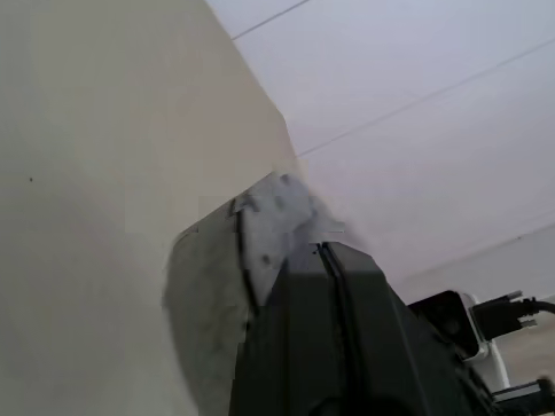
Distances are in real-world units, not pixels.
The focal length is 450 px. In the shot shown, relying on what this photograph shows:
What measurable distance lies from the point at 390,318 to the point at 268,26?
74.4 cm

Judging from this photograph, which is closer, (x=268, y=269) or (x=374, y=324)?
(x=374, y=324)

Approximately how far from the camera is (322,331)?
0.065m

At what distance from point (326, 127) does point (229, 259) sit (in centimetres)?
85.7

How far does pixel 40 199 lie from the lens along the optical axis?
190 millimetres

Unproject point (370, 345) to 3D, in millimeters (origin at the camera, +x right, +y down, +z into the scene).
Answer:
(13, 19, 62)

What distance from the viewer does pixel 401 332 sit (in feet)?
0.215

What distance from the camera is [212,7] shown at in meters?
0.701

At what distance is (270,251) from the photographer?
98 millimetres

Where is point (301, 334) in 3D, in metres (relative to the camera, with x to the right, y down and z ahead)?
(0.003, 0.018, 0.064)

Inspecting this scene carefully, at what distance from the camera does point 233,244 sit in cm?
9.6

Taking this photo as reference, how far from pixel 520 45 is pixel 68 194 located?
0.872 meters

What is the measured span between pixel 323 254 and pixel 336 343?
0.94 inches

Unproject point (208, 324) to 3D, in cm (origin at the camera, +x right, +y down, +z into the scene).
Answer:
(-1.4, 2.4, 9.2)

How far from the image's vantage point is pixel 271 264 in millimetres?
96

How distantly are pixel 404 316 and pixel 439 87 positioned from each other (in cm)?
89.9

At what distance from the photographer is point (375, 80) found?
2.805 feet

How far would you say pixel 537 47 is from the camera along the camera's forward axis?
84.0 centimetres
